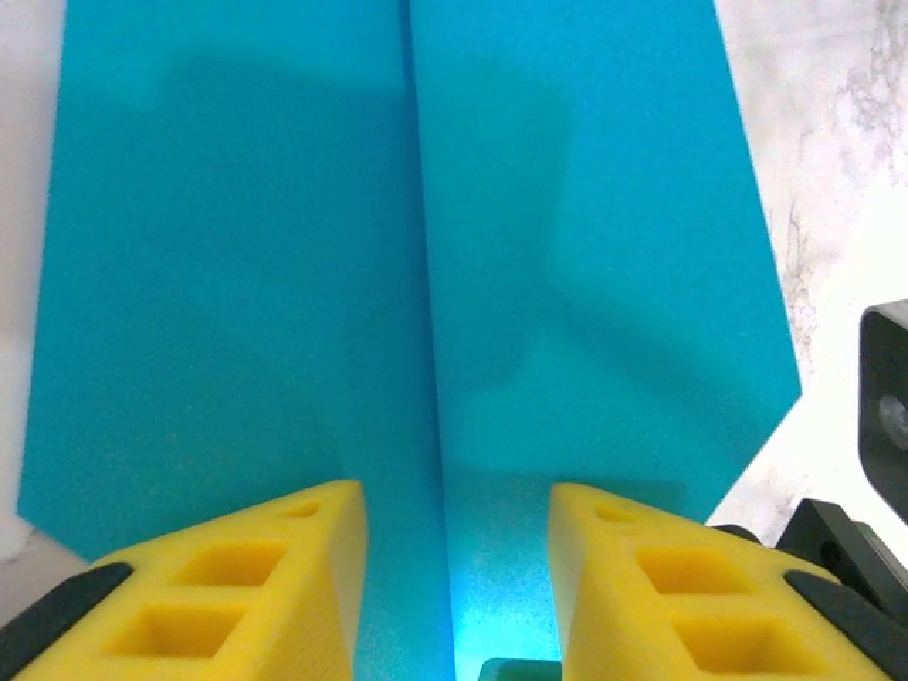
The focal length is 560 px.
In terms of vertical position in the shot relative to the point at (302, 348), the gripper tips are further down.
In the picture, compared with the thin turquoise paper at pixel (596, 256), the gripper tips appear lower.
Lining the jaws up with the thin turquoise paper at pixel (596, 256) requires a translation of 2.1 centimeters right and 4.1 centimeters up.
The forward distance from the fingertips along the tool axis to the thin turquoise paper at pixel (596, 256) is 1.4 centimeters.
